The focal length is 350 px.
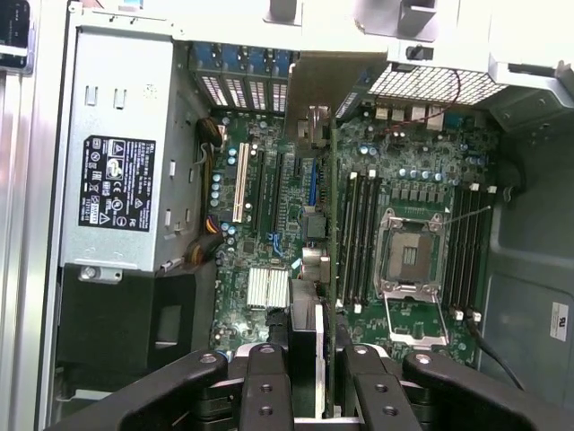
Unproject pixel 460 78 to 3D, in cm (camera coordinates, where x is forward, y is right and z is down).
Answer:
(30.2, 15.1, -12.2)

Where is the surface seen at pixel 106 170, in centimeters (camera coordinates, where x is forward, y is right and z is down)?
(24.8, -12.7, -3.5)

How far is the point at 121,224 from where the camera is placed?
250 millimetres

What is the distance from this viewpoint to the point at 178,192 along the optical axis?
298mm

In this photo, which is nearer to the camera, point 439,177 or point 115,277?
point 115,277

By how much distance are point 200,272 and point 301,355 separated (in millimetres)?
203

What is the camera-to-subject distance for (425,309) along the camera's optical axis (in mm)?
405

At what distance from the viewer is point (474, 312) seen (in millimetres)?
392

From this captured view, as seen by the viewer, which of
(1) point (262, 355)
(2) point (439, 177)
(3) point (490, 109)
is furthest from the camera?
(2) point (439, 177)

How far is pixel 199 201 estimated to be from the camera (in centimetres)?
38.1

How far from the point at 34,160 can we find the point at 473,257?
0.524m

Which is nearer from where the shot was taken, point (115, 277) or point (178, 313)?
point (115, 277)

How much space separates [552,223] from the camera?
314 mm

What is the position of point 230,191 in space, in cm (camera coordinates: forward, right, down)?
(39.3, -6.2, -3.1)

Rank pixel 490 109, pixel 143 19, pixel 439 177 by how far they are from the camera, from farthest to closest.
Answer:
pixel 439 177 → pixel 490 109 → pixel 143 19

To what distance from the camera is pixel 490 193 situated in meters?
0.396

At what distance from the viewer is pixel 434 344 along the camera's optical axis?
1.170ft

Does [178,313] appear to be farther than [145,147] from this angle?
Yes

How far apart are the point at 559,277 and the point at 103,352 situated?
1.223 ft

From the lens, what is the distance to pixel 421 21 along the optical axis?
1.287 feet

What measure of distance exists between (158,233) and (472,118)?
34.9cm

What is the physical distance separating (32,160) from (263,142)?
27.4 cm

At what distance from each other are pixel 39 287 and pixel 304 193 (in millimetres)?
329
